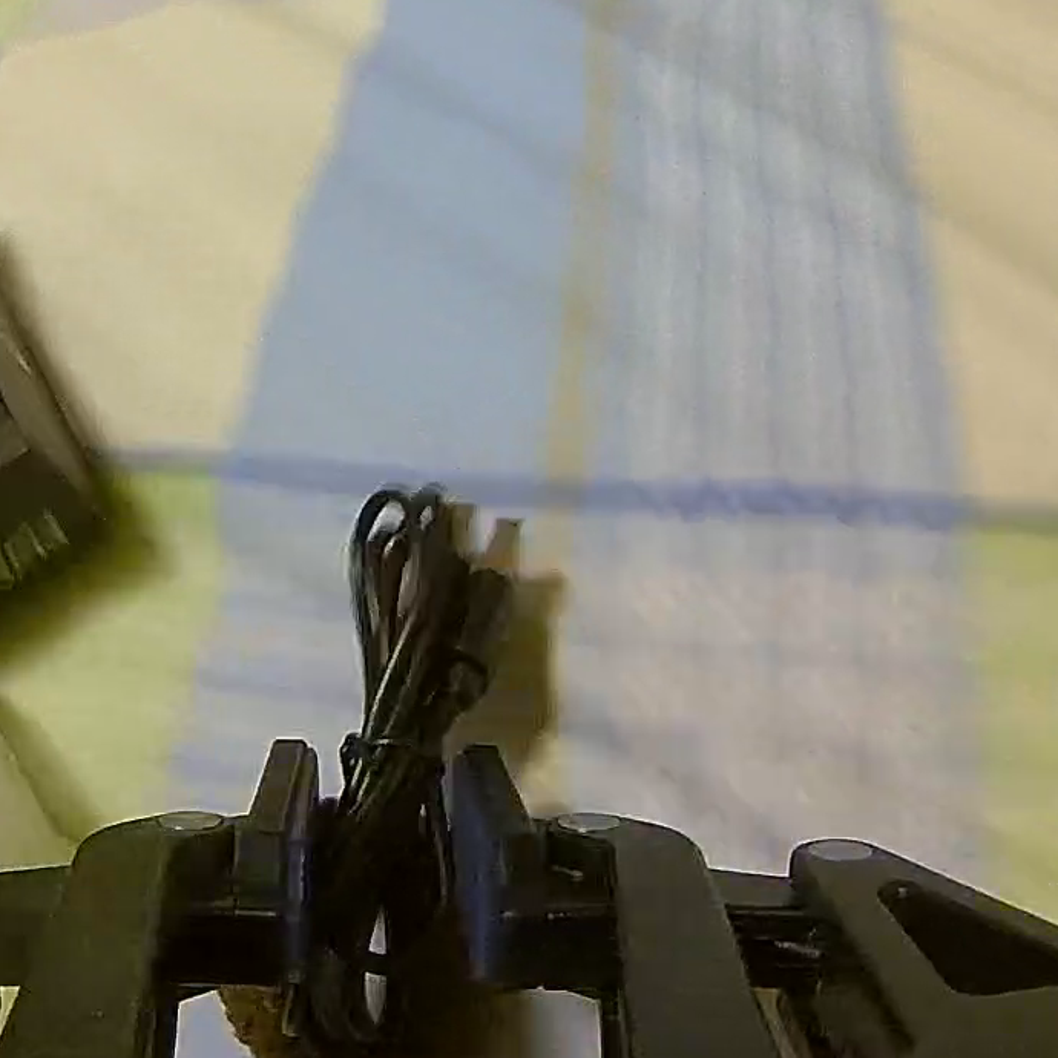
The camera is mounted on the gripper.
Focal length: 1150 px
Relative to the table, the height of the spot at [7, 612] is 0 cm.
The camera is 18 cm above the table.
